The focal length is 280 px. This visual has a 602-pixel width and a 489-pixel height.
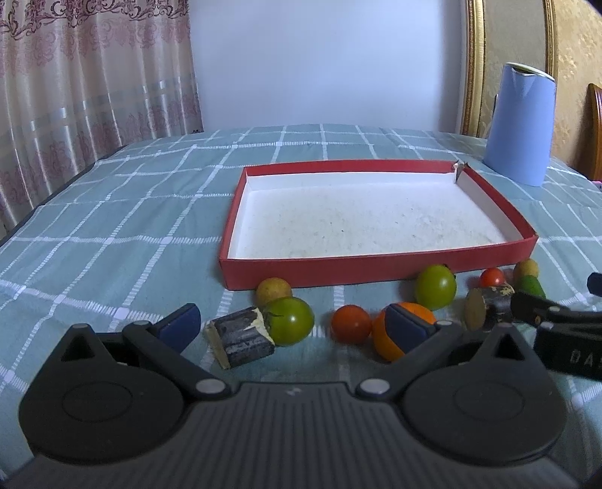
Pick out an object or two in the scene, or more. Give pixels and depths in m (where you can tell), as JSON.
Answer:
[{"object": "green tomato", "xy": [290, 320], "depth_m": 0.165}, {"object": "red tomato", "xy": [350, 324], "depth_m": 0.170}, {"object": "red tray", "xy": [376, 265], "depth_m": 0.209}, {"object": "orange", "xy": [391, 344]}, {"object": "yellow fruit", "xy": [274, 290], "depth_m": 0.193}]

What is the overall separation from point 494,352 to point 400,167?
1.084ft

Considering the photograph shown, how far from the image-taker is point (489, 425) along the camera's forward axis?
0.123 ft

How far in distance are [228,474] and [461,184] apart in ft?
1.40

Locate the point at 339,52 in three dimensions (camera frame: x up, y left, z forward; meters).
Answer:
(0.738, -0.178, 0.932)

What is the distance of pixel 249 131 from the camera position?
2.097ft

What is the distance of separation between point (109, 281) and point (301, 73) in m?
1.10

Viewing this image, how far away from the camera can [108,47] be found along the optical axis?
0.66 metres

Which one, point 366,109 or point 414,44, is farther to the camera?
point 366,109

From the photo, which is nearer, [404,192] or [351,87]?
[404,192]

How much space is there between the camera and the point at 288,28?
3.009ft

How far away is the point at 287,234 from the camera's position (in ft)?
0.92

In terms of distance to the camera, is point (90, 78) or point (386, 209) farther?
point (90, 78)

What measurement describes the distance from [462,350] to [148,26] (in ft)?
4.61

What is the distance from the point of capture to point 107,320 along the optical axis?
0.19m

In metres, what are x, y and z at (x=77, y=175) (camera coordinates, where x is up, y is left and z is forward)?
(0.151, 0.522, 0.516)

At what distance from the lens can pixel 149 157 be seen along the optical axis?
1.759ft

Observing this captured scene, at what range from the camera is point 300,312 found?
0.17 meters
